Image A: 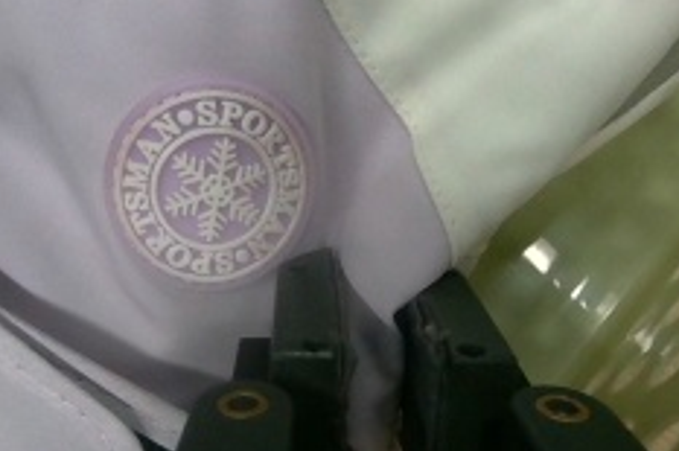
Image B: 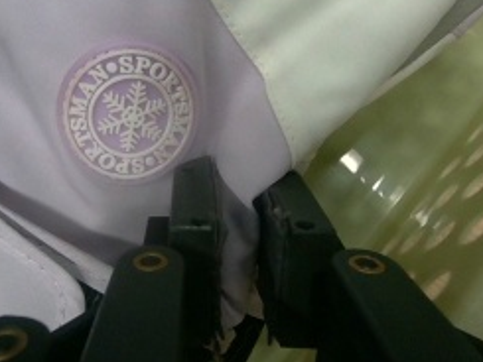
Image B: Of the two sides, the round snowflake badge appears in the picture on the left.
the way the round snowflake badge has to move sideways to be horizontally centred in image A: right.
